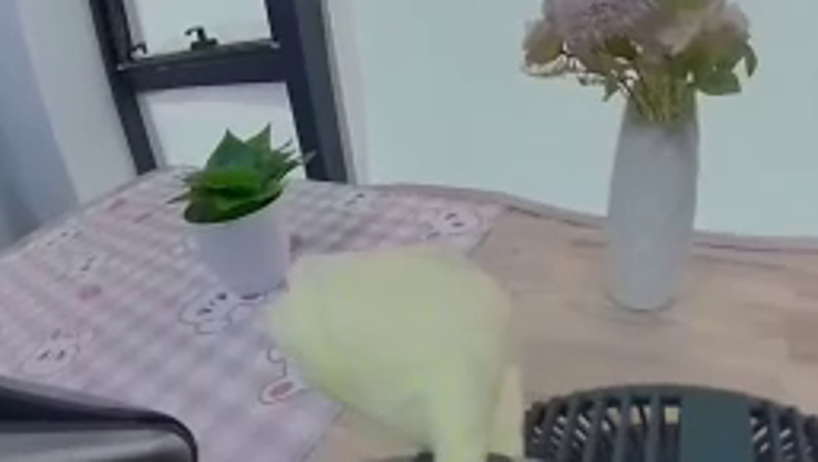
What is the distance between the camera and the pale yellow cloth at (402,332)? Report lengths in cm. 11.8
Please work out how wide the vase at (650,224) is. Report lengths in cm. 6.8
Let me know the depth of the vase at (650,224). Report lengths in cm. 37.4
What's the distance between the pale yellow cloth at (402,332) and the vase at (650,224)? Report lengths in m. 0.306
